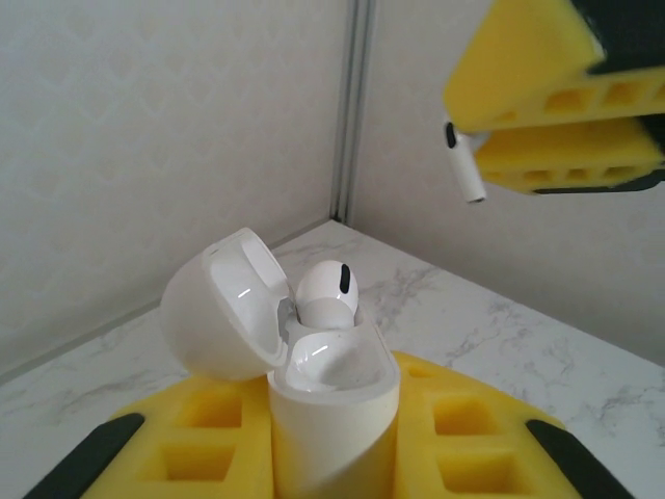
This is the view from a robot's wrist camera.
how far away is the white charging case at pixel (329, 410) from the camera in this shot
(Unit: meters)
It's about 0.055 meters away.
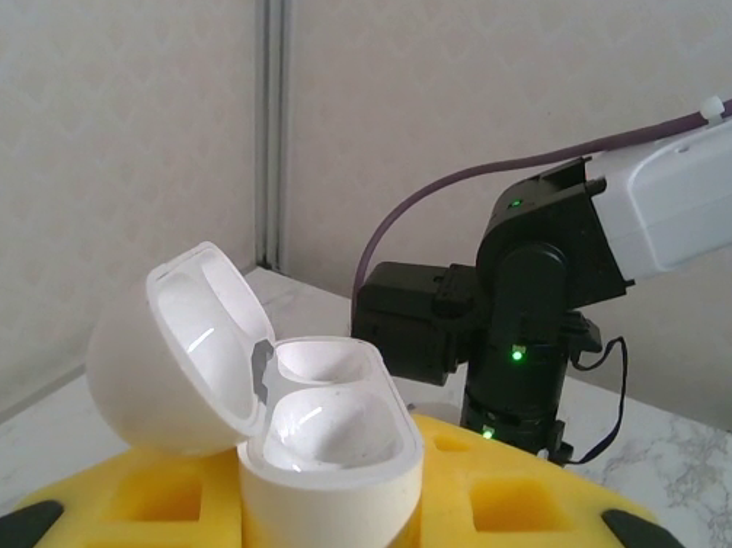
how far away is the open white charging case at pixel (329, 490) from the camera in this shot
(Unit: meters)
It's about 0.055 meters away.
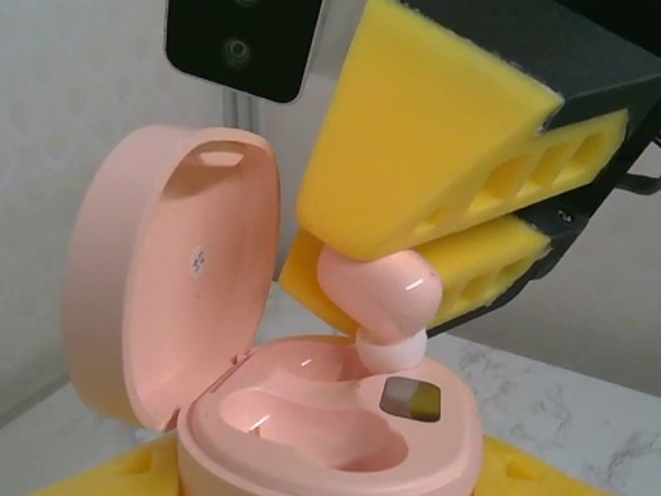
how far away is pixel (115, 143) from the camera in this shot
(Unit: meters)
It's about 0.631 meters away.
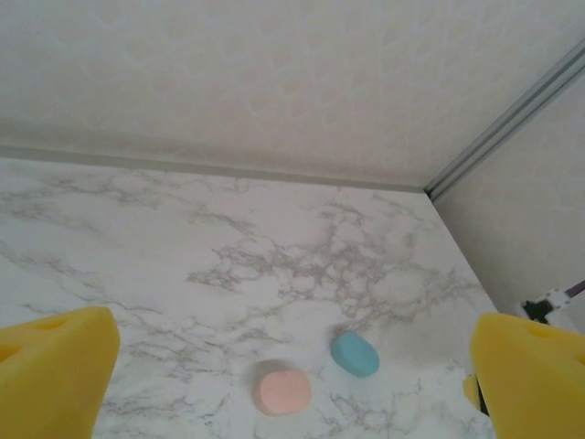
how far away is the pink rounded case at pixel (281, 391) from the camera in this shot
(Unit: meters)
It's about 0.362 meters away.
